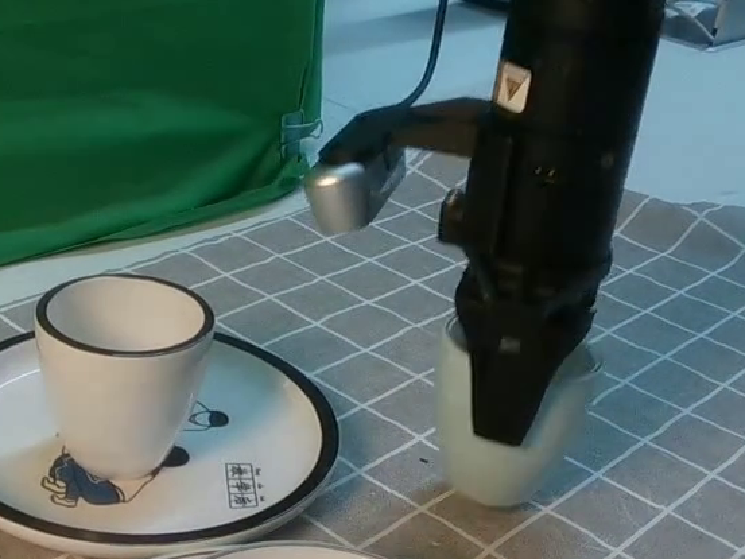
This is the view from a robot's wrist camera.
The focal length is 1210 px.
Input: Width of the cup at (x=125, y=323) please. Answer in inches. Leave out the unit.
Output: 2.7
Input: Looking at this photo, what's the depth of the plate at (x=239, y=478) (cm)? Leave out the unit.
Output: 56.9
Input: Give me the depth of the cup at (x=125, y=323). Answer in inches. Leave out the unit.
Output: 21.6
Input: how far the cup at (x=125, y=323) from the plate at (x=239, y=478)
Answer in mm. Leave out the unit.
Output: 90
